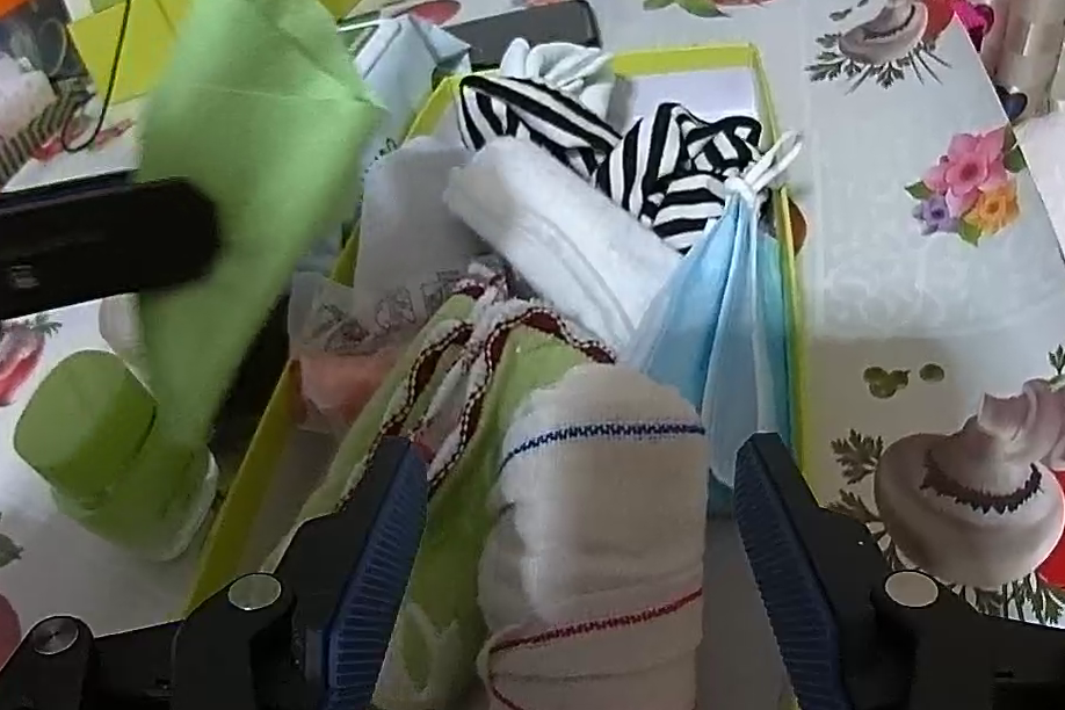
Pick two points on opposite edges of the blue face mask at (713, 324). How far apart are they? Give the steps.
Real span ≈ 3.9 cm
Opposite edges: (643, 323), (789, 326)
Span in pixels = √((789 − 643)² + (326 − 323)²) = 146 px
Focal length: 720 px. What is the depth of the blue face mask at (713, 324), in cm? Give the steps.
Depth = focal length × real span / span in pixels = 720 × 3.9 / 146 = 19.2 cm
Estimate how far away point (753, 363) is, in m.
0.174
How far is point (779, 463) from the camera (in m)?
0.104
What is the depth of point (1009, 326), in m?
0.195
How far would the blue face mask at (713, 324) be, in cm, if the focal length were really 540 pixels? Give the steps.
Depth = focal length × real span / span in pixels = 540 × 3.9 / 146 = 14.4 cm
